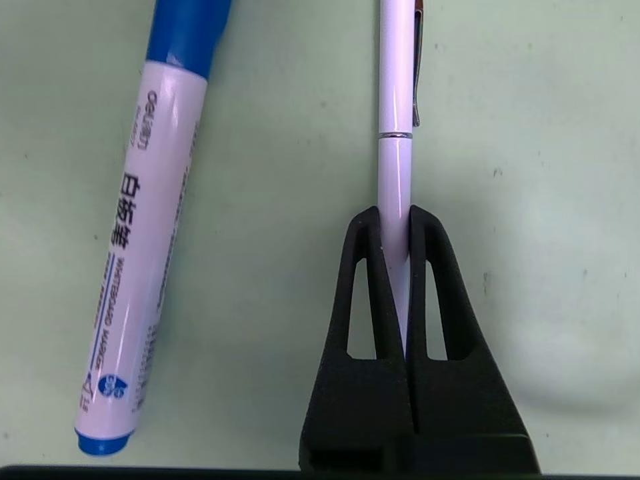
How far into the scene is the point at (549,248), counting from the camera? approximately 11.6cm
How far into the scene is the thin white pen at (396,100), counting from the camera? approximately 11.1cm
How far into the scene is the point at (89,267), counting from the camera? approximately 12.2cm
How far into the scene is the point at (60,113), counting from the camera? approximately 11.8cm
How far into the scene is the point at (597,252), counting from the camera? approximately 11.6cm
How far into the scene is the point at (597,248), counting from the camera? approximately 11.6cm
